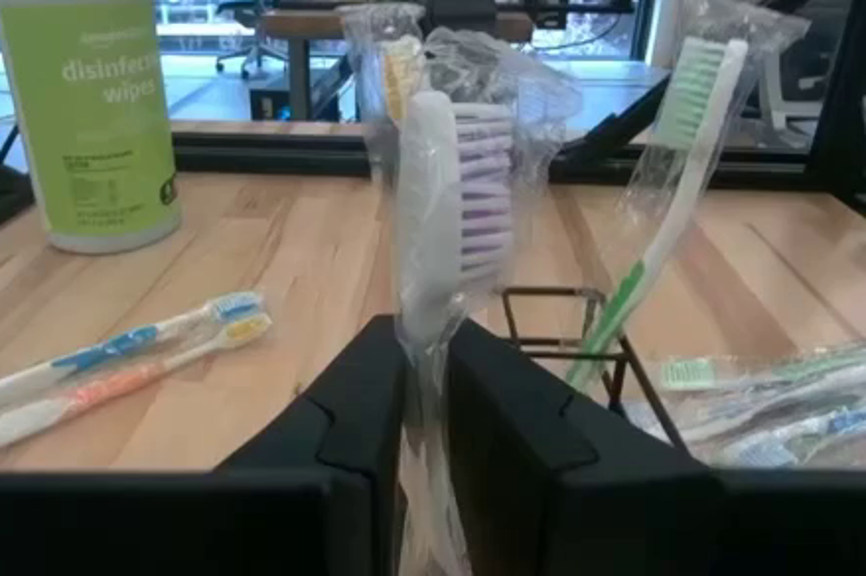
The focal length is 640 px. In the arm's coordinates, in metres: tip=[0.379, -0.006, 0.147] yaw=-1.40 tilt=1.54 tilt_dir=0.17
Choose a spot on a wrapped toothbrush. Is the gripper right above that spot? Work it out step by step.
Wrapped toothbrush: at (433, 180)
Where the gripper would land: (424, 338)
Gap right in the picture ≈ 0.001 m
Gap up in the picture ≈ 0.003 m
Picture right, in the arm's axes = (cos(yaw), sin(yaw)) = (cos(-1.40), sin(-1.40)) = (0.170, -0.985)
Picture up, in the arm's axes = (-sin(yaw), cos(yaw)) = (0.985, 0.170)
Move = gap right × picture right + gap up × picture up = 0.001 × (0.170, -0.985) + 0.003 × (0.985, 0.170) = (0.003, 0.000) m
New position = tip + move = (0.379, -0.006) + (0.003, 0.000) = (0.382, -0.006) m
Distance to move = √(0.003² + 0.000²) = 0.003 m
Lined up (within 0.02 m)? 0.003 < 0.02, so yes
